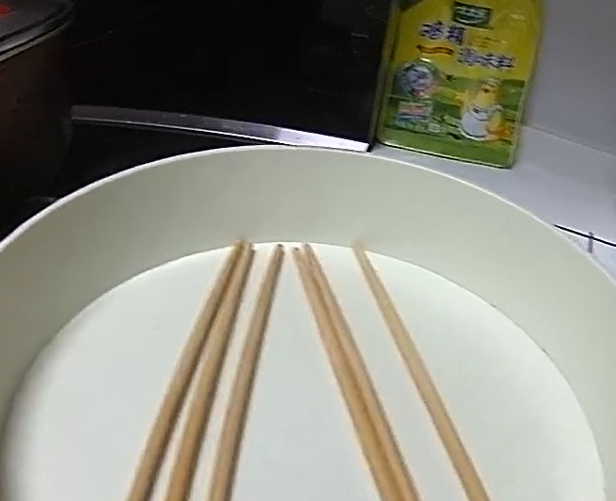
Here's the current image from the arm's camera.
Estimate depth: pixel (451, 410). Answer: 24.0 cm
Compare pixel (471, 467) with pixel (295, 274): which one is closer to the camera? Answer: Pixel (471, 467)
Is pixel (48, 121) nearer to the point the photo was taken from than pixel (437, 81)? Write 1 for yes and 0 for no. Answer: 1
